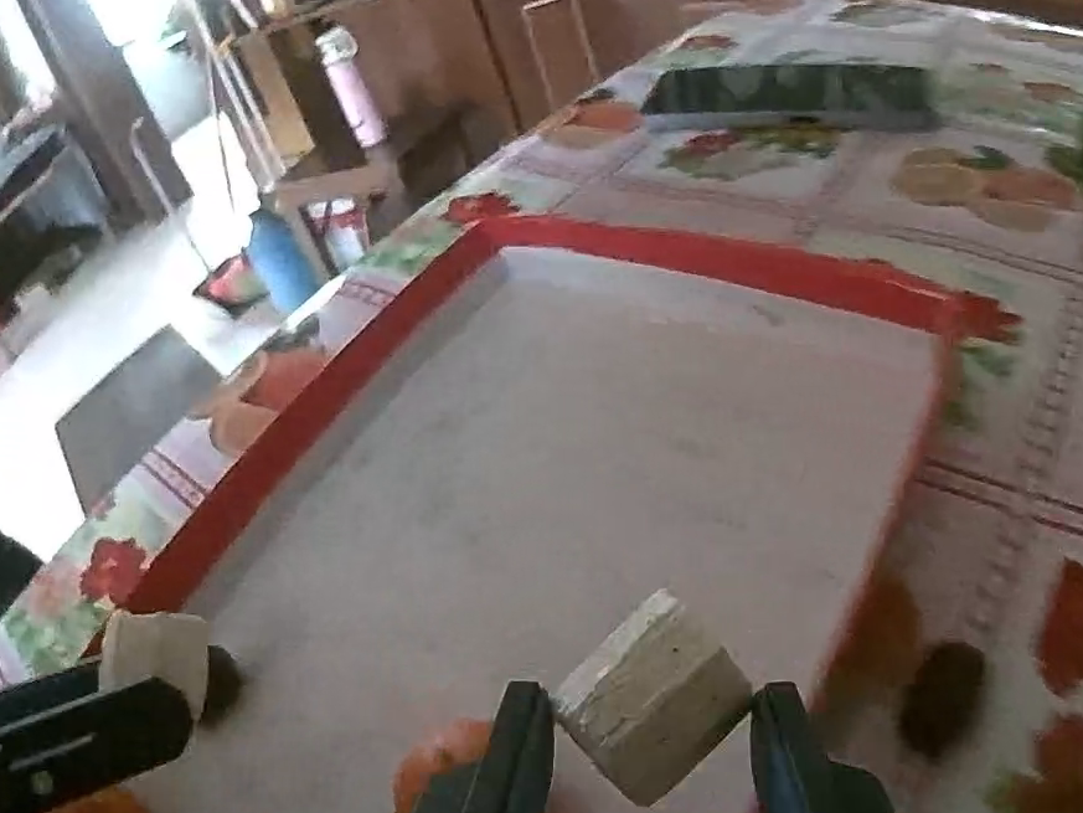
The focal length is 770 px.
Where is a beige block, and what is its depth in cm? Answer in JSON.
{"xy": [658, 696], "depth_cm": 11.0}
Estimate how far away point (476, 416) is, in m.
0.266
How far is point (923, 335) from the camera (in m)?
0.232
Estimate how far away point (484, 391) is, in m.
0.274
